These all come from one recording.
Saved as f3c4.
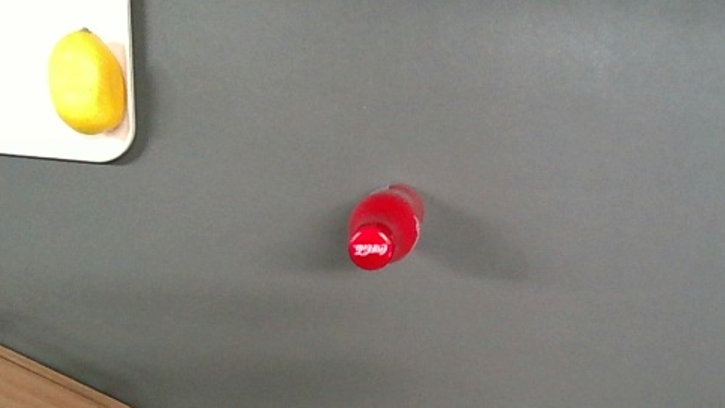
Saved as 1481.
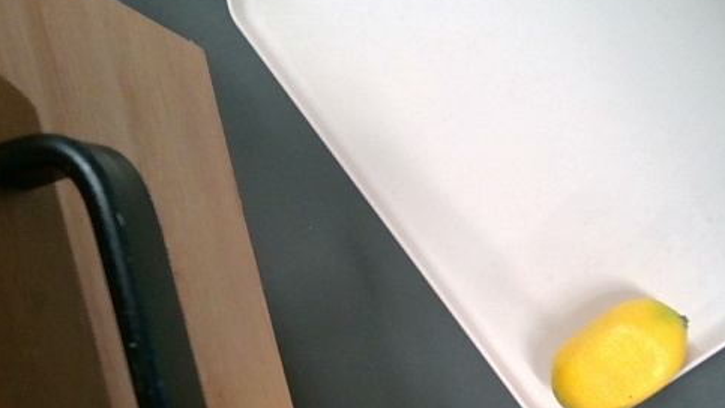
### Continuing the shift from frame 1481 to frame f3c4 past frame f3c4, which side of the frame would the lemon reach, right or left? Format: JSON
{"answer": "left"}

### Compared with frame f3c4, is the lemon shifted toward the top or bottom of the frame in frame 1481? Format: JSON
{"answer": "bottom"}

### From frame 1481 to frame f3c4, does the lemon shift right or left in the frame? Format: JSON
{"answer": "left"}

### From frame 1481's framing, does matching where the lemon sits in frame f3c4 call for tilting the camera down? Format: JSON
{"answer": "yes"}

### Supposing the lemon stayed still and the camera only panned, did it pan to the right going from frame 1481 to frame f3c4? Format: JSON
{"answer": "yes"}

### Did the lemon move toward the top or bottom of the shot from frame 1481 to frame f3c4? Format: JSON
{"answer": "top"}

